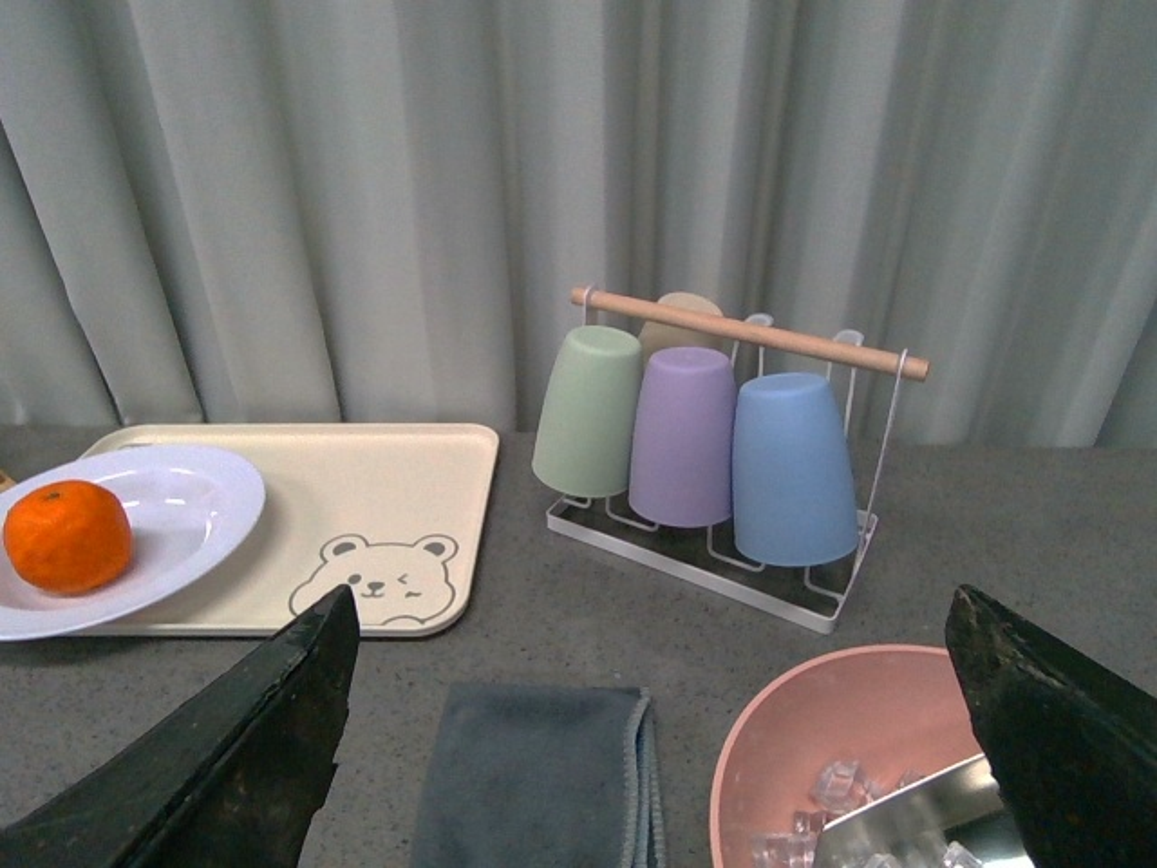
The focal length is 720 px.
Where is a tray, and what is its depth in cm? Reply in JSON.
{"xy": [375, 507], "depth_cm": 60.8}
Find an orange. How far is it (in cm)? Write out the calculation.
Location: (65, 532)
Endpoints: (47, 485), (89, 590)
Size in pixels = sqrt((89 - 47)**2 + (590 - 485)**2) = 113 px
Real size ~ 8.0 cm
Depth = focal length * real size / size in pixels = 720 * 8.0 / 113 = 51.0 cm
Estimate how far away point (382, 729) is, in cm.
41.7
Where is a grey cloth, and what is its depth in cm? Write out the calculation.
Location: (545, 773)
Endpoints: (427, 775), (657, 775)
Size in pixels = 657 - 427 = 230 px
Real size ~ 12.1 cm
Depth = focal length * real size / size in pixels = 720 * 12.1 / 230 = 37.9 cm
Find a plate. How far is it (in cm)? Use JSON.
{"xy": [190, 498], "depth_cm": 61.6}
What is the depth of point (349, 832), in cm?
36.4
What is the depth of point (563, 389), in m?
0.501
